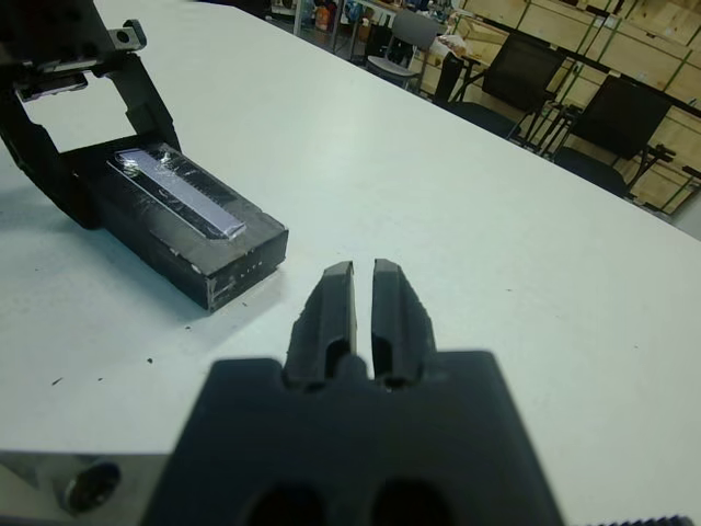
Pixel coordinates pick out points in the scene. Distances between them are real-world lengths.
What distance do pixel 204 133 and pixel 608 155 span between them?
106.55 inches

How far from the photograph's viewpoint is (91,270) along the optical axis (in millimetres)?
159

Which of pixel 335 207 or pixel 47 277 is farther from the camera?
pixel 335 207

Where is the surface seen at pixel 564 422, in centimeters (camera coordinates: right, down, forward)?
(10.8, 7.5, 17.3)

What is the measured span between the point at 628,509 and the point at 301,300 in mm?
189

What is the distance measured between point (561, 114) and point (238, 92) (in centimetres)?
232.8

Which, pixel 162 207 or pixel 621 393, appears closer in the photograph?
pixel 162 207

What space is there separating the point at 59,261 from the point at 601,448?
291 mm

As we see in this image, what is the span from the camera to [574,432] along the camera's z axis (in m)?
0.17

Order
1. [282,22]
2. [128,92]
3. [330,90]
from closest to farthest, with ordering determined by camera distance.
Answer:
[128,92] < [330,90] < [282,22]

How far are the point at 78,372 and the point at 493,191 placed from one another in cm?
39.5

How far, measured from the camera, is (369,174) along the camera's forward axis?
321 millimetres

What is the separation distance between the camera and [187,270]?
0.15 metres

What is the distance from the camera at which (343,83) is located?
21.57 inches

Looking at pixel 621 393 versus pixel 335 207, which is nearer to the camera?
pixel 621 393

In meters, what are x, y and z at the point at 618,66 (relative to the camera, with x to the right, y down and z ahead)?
(1.627, -1.364, 2.007)

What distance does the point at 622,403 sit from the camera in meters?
0.19

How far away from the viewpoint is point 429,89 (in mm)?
2547

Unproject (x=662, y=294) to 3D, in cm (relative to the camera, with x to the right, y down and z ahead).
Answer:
(29.3, 1.3, 31.2)

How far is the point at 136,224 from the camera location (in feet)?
0.52

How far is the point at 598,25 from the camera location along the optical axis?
2029 millimetres

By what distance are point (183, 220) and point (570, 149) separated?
101.51 inches

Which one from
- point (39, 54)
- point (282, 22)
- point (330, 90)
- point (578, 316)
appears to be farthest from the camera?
point (282, 22)
